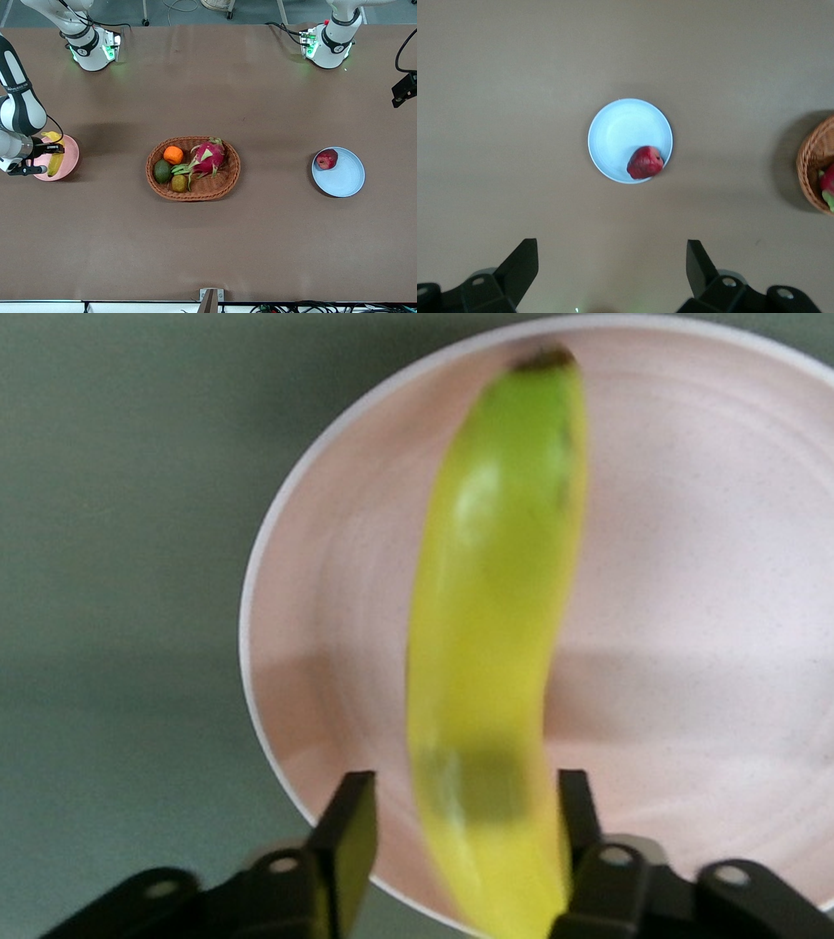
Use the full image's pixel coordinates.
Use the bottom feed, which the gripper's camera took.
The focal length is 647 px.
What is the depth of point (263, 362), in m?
0.174
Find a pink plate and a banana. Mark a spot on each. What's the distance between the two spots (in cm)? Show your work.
Pink plate: pixel (771, 601), depth ≈ 17.8 cm
Banana: pixel (494, 601), depth ≈ 14.8 cm
Gap across the image ≈ 7.6 cm
Depth gap = 17.8 - 14.8 = 3.0 cm
Distance = sqrt(gap across the image^2 + depth gap^2) = sqrt(7.6^2 + 3.0^2) = 8.2 cm
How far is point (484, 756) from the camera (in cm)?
15.9
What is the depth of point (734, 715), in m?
0.193
